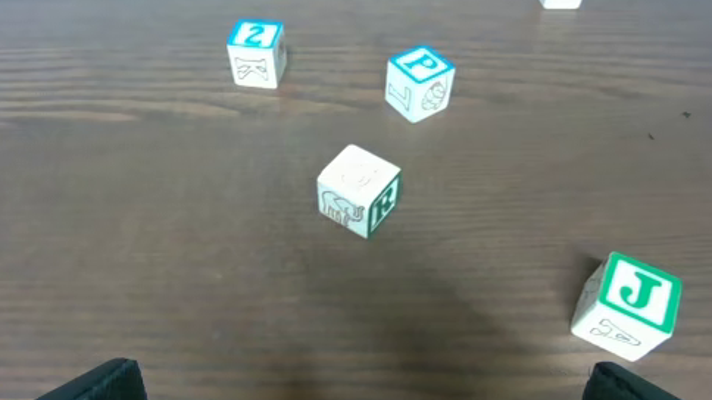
how far till the fingertips are even with the block located at (628, 302)
That'd be 8.8 cm.

State whether the block located at (628, 302) appears left or right of the gripper.
Right, that's it.

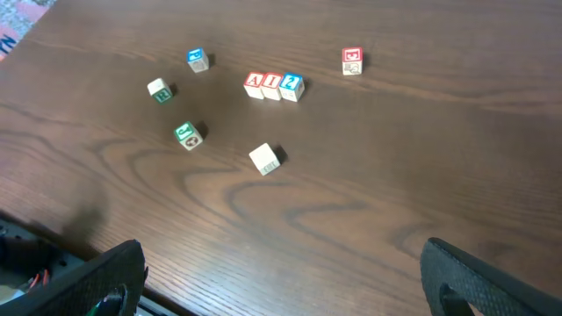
how far till the fingertips are even with the block located at (262, 156)
That'd be 30.0 cm.

State whether the block located at (262, 156) appears left or right of the gripper.
Left, that's it.

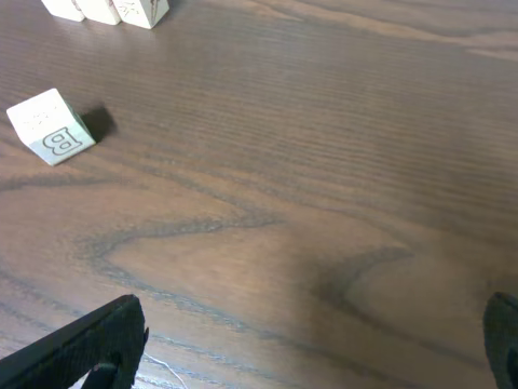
how far till the fingertips are even with the block located at (51, 130)
That'd be 13.2 cm.

State whether the block located at (51, 130) appears left or right of the gripper.
Left, that's it.

